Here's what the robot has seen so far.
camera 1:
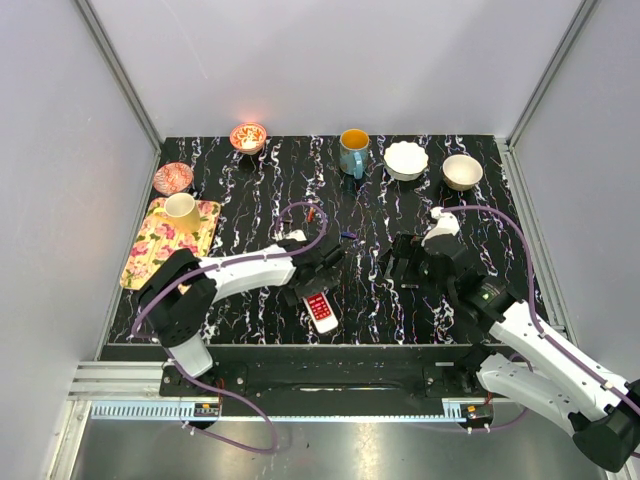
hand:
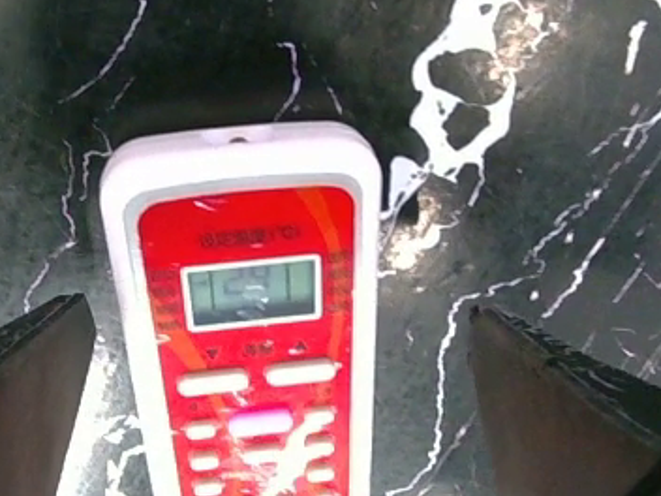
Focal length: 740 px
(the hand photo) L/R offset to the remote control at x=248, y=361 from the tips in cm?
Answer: 0.6 cm left
